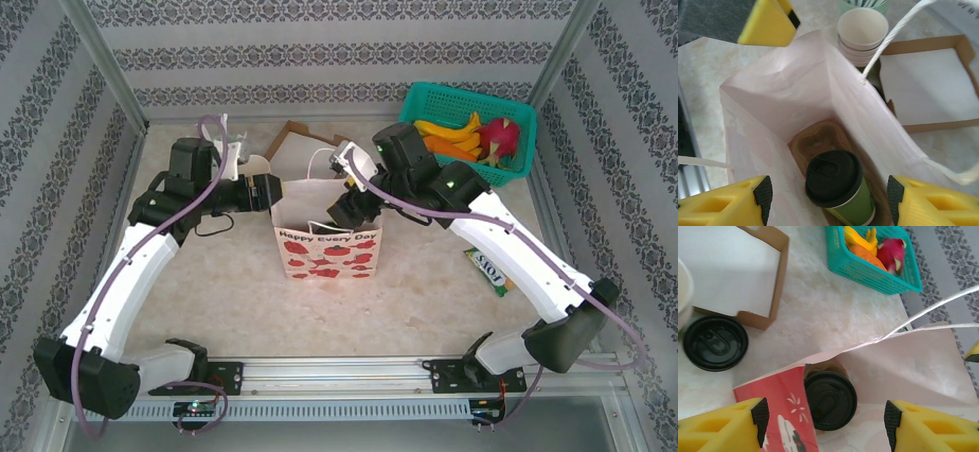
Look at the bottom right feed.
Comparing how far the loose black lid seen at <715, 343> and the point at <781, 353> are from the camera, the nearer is the loose black lid seen at <715, 343>.
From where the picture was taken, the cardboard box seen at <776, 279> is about 16.0 inches away.
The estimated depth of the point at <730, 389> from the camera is 12.2 inches.
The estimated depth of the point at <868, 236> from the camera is 24.8 inches.
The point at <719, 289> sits 13.1 inches from the camera.
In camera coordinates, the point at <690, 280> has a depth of 7.0 inches.
